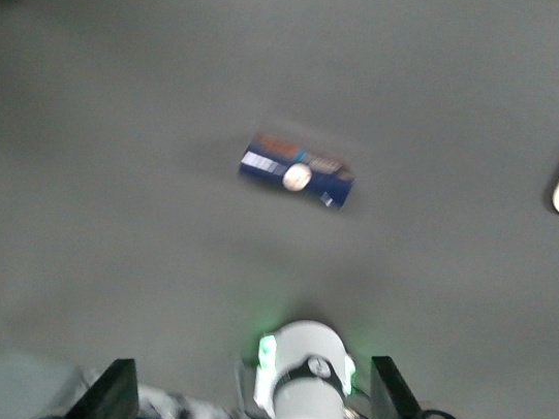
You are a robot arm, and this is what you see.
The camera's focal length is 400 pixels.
Question: If I'm looking through this camera, how far away is point 345,243? Round it.
Answer: ~62 cm.

Question: Is a grey table visible?
Answer: Yep.

